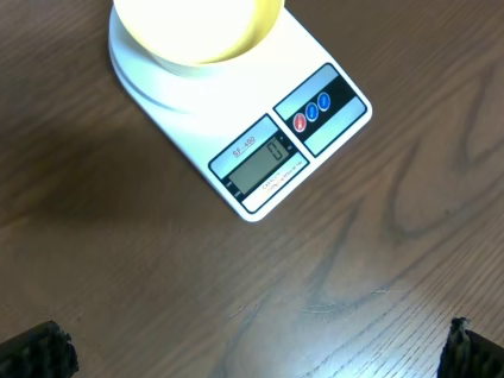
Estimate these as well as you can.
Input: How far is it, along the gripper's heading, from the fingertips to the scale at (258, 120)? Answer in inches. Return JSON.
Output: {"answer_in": 9.8}
